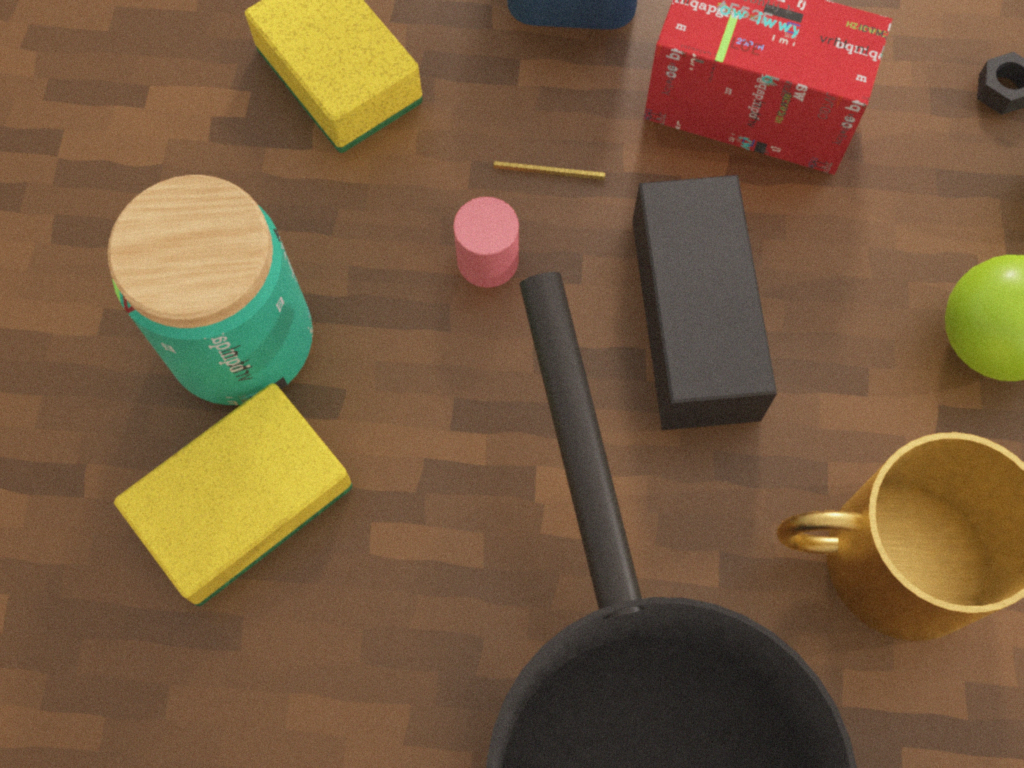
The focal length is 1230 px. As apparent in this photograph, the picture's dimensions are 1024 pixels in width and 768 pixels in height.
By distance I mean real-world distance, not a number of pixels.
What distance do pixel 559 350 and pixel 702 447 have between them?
14.7 cm

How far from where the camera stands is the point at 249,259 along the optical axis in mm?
617

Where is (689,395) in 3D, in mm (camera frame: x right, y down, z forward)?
(97, 6, 671)

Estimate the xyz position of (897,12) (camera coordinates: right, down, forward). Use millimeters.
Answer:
(256, -247, 817)

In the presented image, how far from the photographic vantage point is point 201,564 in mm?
661

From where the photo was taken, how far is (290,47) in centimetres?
76.3

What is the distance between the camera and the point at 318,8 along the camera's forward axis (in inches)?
30.41

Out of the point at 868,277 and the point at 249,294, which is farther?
the point at 868,277

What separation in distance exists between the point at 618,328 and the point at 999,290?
21.5cm

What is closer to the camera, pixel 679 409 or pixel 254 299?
pixel 254 299

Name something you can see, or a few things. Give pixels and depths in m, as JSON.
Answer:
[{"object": "jar", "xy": [210, 287], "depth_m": 0.612}, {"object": "block", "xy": [702, 303], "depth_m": 0.690}]

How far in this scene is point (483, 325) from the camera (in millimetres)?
741

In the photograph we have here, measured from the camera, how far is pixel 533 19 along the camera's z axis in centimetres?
80.9

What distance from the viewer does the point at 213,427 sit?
0.688 metres

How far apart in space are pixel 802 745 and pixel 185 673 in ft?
1.087

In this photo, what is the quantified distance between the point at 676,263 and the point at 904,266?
157 millimetres

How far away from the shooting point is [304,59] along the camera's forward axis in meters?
0.759

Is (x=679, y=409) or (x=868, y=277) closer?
(x=679, y=409)
